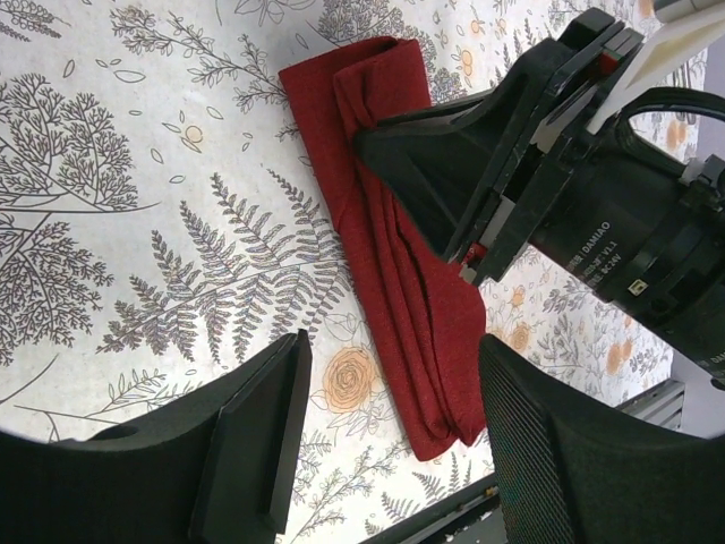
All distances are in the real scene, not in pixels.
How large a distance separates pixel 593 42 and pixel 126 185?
18.4 centimetres

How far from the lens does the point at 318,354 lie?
277 millimetres

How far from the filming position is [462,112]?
20.7cm

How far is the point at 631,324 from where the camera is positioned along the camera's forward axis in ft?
1.904

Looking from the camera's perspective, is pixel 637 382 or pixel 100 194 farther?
pixel 637 382

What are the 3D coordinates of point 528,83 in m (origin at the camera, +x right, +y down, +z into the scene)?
(0.051, -0.058, 0.146)

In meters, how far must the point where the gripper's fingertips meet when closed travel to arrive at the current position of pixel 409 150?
0.105

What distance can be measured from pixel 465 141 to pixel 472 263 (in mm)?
52

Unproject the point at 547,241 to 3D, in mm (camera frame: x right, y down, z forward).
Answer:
(71, -12, 183)

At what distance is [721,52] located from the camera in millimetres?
699

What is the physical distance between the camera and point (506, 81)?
15.3 cm

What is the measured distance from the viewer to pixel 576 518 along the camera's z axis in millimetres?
63

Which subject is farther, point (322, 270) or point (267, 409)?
point (322, 270)

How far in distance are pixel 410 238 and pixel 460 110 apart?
94 millimetres

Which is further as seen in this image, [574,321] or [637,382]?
[637,382]

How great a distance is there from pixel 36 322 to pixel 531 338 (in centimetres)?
36.7

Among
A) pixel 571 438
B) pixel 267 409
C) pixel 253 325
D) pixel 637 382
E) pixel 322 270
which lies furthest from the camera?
pixel 637 382

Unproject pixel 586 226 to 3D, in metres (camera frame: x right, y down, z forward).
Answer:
(0.081, -0.017, 0.170)

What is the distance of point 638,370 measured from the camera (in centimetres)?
61.8

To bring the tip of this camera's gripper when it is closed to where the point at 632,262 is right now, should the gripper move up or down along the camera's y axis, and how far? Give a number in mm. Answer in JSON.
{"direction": "up", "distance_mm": 24}

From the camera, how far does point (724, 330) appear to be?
0.509ft

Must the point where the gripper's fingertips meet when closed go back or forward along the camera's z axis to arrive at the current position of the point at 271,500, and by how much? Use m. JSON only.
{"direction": "back", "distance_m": 0.043}

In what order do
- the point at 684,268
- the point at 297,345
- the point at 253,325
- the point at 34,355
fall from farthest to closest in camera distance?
the point at 253,325, the point at 34,355, the point at 684,268, the point at 297,345

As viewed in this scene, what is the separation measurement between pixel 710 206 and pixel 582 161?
0.050 meters

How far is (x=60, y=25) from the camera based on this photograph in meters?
0.185

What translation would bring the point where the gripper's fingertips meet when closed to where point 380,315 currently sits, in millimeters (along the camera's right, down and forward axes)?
(2, 6, 144)
